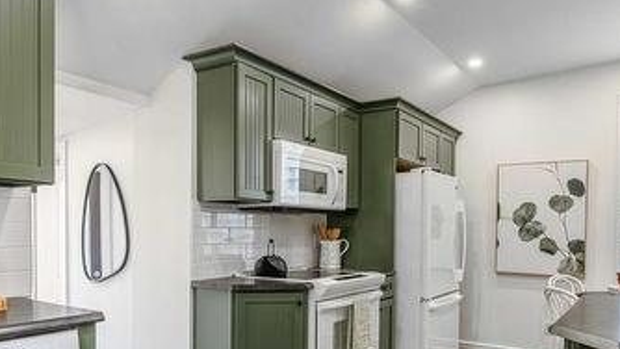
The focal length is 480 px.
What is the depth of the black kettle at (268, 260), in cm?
330.7
